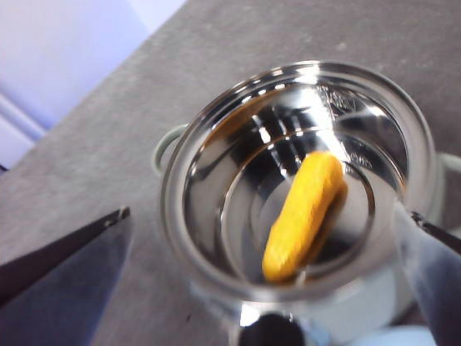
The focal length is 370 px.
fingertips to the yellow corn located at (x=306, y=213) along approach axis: 18.4 cm
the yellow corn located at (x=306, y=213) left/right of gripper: right
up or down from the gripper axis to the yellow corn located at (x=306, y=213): down
